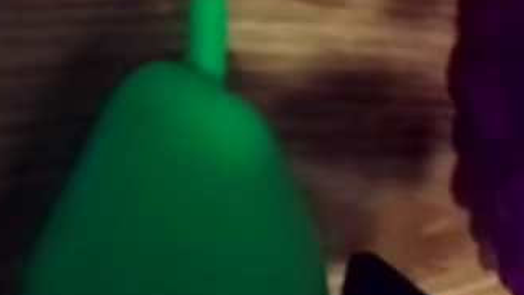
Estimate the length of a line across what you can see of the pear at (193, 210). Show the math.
Real size: about 4.5 cm
Edges: (54, 210), (308, 210)
Apparent size = 308 - 54 = 254 px
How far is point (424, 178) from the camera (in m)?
0.15
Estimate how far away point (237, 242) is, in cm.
9.8
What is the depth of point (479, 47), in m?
0.13
